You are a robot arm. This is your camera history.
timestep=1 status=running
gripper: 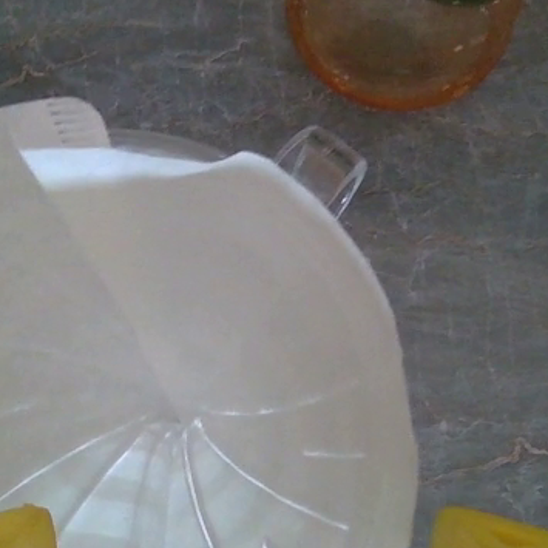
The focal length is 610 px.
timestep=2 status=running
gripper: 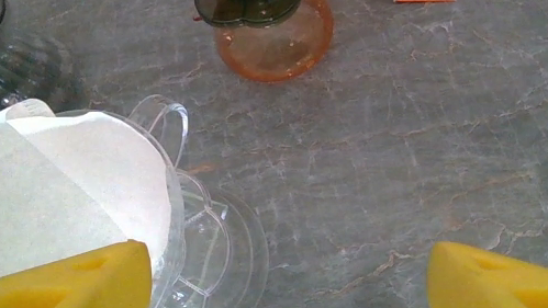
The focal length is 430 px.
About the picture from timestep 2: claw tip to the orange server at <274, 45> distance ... 29.0 centimetres
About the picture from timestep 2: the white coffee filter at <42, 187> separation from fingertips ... 14.1 centimetres
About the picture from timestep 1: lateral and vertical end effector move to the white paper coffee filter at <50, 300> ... Left by 3.9 centimetres, up by 2.1 centimetres
